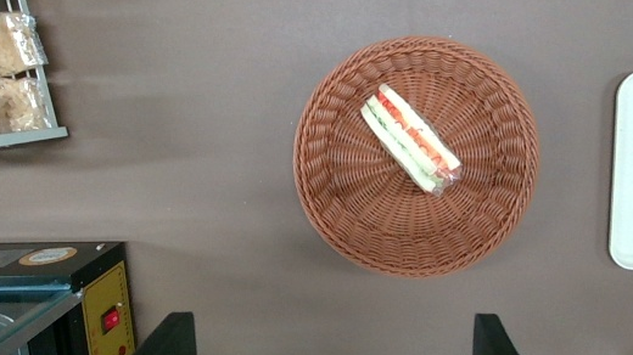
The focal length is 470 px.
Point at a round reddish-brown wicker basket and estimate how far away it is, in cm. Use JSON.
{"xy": [347, 213], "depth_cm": 61.4}
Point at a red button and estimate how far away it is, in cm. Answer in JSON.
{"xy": [111, 320], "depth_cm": 59.7}
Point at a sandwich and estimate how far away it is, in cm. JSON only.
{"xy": [409, 140], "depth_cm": 51.9}
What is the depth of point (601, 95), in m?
0.599
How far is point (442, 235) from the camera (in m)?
0.617
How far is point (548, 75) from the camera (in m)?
0.596
